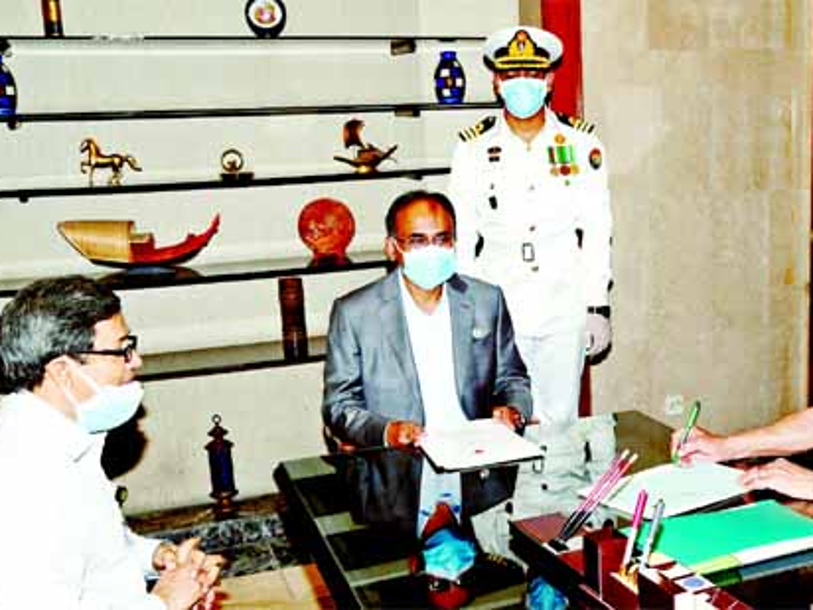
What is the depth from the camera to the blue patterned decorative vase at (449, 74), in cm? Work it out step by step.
Opposite edges: (449, 50), (449, 104)
True span across the view ≈ 22.2 cm
Span in the image = 104 - 50 = 54 px
Focal length ≈ 990 px
Distance from the camera = focal length · true span / span in the image = 990 · 22.2 / 54 = 407.0 cm
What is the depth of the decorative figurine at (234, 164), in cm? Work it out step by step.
Opposite edges: (219, 174), (254, 174)
True span across the view ≈ 13.6 cm
Span in the image = 254 - 219 = 35 px
Distance from the camera = focal length · true span / span in the image = 990 · 13.6 / 35 = 384.7 cm
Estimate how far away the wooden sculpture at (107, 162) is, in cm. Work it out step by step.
Opposite edges: (80, 168), (142, 168)
True span across the view ≈ 23.1 cm
Span in the image = 142 - 80 = 62 px
Distance from the camera = focal length · true span / span in the image = 990 · 23.1 / 62 = 368.9 cm
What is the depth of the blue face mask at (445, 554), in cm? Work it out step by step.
Opposite edges: (421, 554), (476, 554)
True span across the view ≈ 9.5 cm
Span in the image = 476 - 421 = 55 px
Distance from the camera = focal length · true span / span in the image = 990 · 9.5 / 55 = 171.0 cm
